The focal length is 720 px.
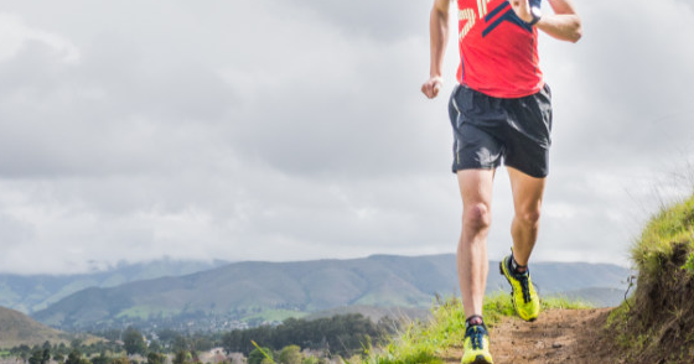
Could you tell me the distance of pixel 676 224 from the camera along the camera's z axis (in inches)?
244

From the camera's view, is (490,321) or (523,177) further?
(490,321)

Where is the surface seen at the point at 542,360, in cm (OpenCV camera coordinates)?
(160, 147, 617)

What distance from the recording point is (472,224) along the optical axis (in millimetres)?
5341

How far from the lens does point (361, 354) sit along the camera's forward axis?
660 centimetres

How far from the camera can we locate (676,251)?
536cm

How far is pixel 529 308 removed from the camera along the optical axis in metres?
7.40

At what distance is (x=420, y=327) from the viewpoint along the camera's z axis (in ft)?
25.9

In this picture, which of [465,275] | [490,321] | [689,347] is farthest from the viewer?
[490,321]

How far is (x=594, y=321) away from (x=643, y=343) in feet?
7.18

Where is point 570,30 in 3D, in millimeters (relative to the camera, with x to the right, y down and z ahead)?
(1631, -1114, 5318)

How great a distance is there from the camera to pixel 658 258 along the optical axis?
219 inches

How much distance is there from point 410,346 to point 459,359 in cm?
45

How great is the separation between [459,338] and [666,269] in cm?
231

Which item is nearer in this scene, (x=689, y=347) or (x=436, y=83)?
(x=689, y=347)

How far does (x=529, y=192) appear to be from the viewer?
6038 mm

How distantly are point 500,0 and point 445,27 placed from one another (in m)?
0.69

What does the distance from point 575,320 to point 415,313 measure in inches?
72.1

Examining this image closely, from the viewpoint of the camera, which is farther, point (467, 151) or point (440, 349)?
point (440, 349)

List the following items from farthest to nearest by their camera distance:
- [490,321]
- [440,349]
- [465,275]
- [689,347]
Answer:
1. [490,321]
2. [440,349]
3. [465,275]
4. [689,347]

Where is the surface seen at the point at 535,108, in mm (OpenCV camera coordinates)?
(1438, -568, 5569)

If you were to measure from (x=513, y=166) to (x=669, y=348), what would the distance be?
1689mm

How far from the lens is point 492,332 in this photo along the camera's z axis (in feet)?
24.8
